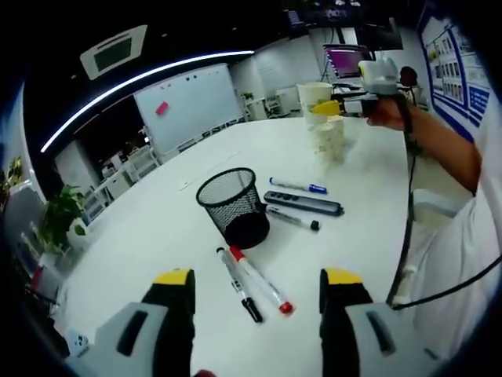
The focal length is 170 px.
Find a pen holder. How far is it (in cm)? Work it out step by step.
Pixel: (225, 192)
Edges: (221, 172), (244, 248)
Apparent size = √((244 − 221)² + (248 − 172)²) = 79 px
Actual size ≈ 12.7 cm
Distance from the camera = focal length × actual size ÷ apparent size = 170 × 12.7 ÷ 79 = 27.3 cm
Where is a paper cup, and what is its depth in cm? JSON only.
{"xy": [314, 93], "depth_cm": 25.6}
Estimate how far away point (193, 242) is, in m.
0.295
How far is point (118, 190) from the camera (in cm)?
214.6
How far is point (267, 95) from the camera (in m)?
4.794
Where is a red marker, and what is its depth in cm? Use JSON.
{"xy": [267, 288], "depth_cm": 17.1}
